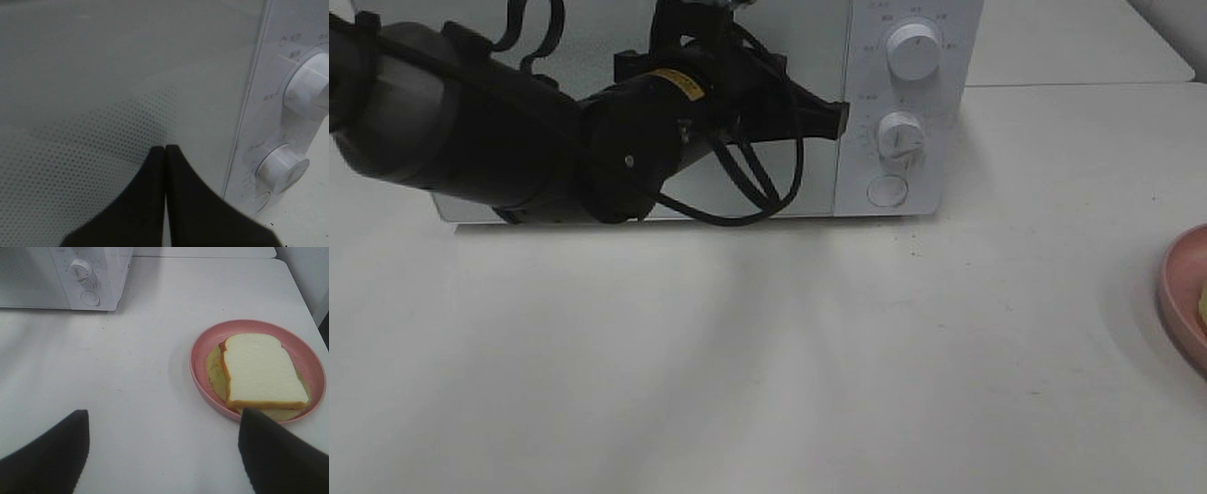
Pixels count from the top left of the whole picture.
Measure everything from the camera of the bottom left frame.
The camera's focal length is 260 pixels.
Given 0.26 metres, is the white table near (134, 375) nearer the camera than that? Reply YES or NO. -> NO.
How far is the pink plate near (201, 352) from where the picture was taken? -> Approx. 0.449 metres.
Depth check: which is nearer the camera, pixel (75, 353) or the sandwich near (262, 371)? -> The sandwich near (262, 371).
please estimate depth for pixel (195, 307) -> Approx. 0.549 metres.
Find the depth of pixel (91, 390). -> Approx. 0.413 metres.
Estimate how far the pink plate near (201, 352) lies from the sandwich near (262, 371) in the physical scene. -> Approx. 0.111 metres.
